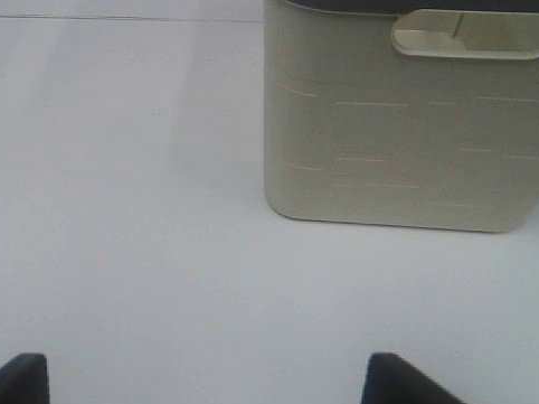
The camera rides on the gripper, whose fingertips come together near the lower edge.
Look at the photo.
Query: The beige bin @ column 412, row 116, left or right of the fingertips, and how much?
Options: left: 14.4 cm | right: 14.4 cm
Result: right: 14.4 cm
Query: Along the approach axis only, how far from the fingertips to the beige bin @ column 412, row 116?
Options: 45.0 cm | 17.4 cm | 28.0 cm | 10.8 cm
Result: 28.0 cm
